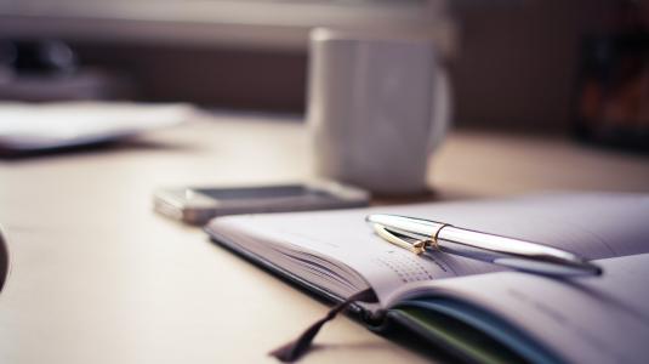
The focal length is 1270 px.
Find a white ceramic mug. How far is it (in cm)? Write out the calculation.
Pixel: (376, 109)
Endpoints: (358, 34), (394, 194)
Size in pixels = sqrt((394 - 358)**2 + (194 - 34)**2) = 164 px
Actual size ~ 10.9 cm
Distance = focal length * actual size / size in pixels = 1270 * 10.9 / 164 = 84.4 cm
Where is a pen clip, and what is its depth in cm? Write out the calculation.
Pixel: (400, 240)
Endpoints: (373, 227), (432, 245)
Size in pixels = sqrt((432 - 373)**2 + (245 - 227)**2) = 62 px
Actual size ~ 3.1 cm
Distance = focal length * actual size / size in pixels = 1270 * 3.1 / 62 = 63.5 cm
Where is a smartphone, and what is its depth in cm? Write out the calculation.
Pixel: (256, 200)
Endpoints: (154, 205), (368, 193)
Size in pixels = sqrt((368 - 154)**2 + (205 - 193)**2) = 214 px
Actual size ~ 12.9 cm
Distance = focal length * actual size / size in pixels = 1270 * 12.9 / 214 = 76.6 cm
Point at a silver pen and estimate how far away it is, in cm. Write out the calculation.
Pixel: (478, 245)
Endpoints: (366, 219), (599, 272)
Size in pixels = sqrt((599 - 366)**2 + (272 - 219)**2) = 239 px
Actual size ~ 11.1 cm
Distance = focal length * actual size / size in pixels = 1270 * 11.1 / 239 = 59.0 cm
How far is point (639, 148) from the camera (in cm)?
115.9
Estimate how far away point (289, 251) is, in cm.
62.9
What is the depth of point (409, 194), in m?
0.858
